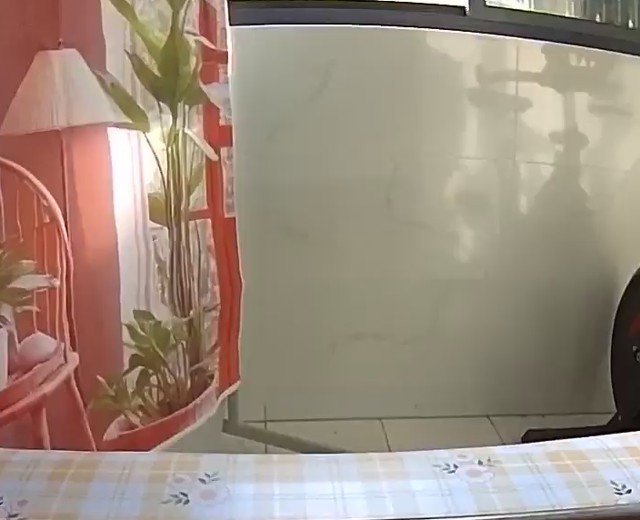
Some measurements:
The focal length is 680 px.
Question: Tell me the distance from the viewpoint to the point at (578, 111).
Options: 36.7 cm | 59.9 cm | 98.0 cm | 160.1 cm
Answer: 160.1 cm

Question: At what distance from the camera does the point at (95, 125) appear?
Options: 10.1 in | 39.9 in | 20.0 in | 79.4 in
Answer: 39.9 in

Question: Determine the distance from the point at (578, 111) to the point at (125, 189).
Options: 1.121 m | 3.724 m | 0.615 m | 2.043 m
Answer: 1.121 m

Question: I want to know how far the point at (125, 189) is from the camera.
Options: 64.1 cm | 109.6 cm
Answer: 109.6 cm

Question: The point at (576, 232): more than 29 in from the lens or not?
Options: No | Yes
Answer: Yes

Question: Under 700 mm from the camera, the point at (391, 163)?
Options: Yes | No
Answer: No

